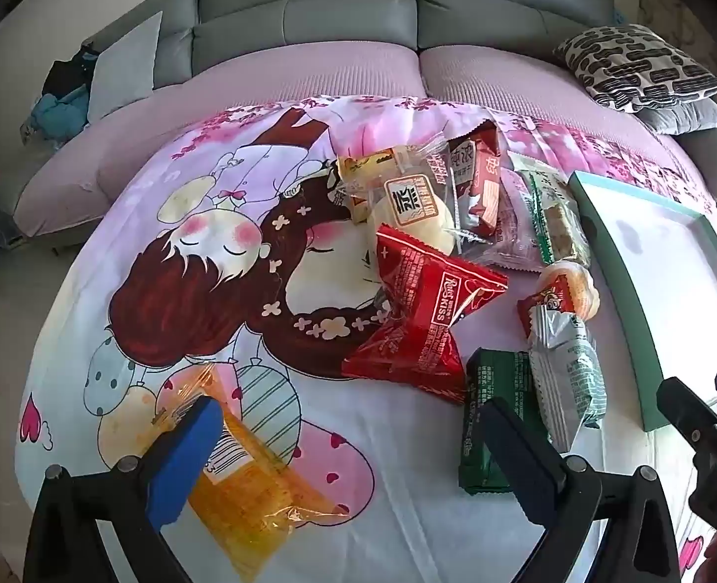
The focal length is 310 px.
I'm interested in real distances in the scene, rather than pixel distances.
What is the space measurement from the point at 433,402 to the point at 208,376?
0.436ft

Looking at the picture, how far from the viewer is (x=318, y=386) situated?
159 mm

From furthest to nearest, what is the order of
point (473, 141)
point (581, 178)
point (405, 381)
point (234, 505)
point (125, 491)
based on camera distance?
point (581, 178), point (473, 141), point (405, 381), point (234, 505), point (125, 491)

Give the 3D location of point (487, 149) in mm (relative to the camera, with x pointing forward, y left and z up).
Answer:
(177, -87, 97)

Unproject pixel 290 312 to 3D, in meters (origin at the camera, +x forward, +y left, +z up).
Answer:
(0.187, 0.042, -0.013)

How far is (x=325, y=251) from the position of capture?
211mm

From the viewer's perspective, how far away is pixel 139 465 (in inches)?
2.19

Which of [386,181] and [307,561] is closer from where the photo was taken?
[307,561]

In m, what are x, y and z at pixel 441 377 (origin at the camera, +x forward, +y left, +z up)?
(0.147, -0.043, -0.043)

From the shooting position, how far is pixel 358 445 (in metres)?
0.141

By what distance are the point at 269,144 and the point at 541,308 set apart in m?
0.290

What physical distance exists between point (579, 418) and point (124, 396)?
0.846 feet

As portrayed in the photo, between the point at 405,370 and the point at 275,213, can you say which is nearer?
the point at 405,370

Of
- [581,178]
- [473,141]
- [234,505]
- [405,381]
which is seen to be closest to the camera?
[234,505]

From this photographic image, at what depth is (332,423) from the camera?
0.487ft

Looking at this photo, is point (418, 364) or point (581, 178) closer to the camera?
point (418, 364)

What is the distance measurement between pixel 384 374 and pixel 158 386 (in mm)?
143

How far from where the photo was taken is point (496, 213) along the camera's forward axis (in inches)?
7.18

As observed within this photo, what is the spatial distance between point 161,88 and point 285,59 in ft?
1.793

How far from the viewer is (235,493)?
0.096 metres

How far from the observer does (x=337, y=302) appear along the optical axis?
0.622 ft

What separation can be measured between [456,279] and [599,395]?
9.6cm

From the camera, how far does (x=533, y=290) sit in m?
0.185
